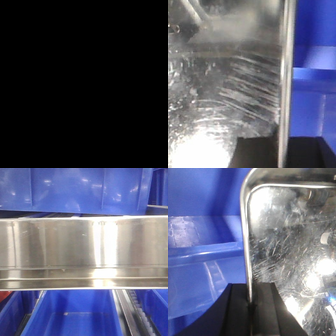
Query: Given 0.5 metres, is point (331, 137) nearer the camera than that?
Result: yes
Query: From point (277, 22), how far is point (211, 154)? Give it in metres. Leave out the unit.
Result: 0.075
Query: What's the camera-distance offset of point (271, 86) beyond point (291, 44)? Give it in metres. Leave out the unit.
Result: 0.036
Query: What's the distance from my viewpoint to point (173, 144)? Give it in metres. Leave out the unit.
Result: 0.179
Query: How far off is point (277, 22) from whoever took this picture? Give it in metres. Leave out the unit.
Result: 0.164
